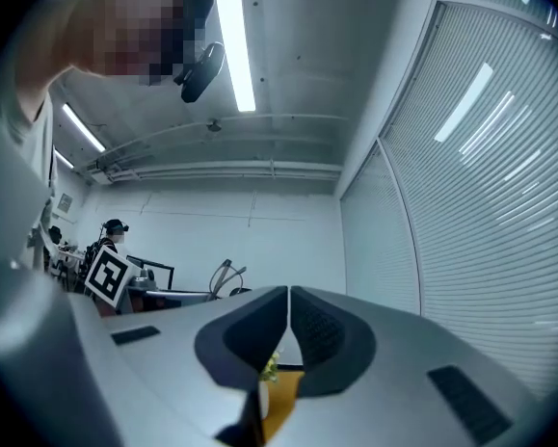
> i need the depth for the point at (189, 182)
Report lengths in m. No need to be exact.
Around 2.7 m.
> i need the depth for the point at (162, 254)
Report lengths in m. No need to be exact.
Around 2.1 m.
> i need the depth for the point at (230, 118)
Report lengths in m. No need to be exact.
Around 1.5 m.
